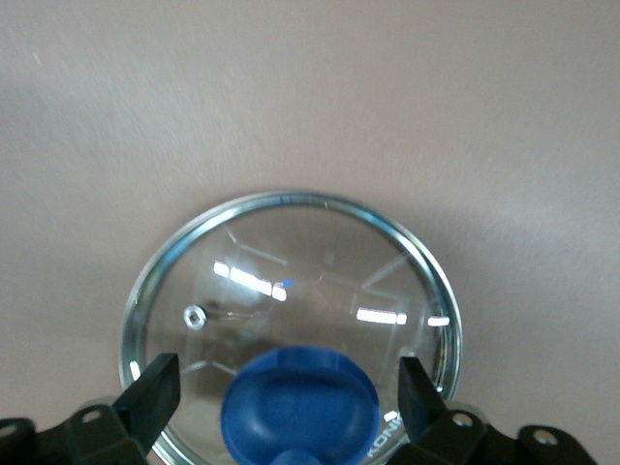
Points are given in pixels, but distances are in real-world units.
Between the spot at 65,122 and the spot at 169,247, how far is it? Around 2.9 inches
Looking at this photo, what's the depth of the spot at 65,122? Around 6.7 inches
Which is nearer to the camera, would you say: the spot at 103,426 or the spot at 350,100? The spot at 103,426
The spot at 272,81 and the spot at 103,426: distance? Around 5.9 inches
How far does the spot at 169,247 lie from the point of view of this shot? Around 7.2 inches
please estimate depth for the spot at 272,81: Around 7.0 inches
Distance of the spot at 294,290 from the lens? Around 7.5 inches
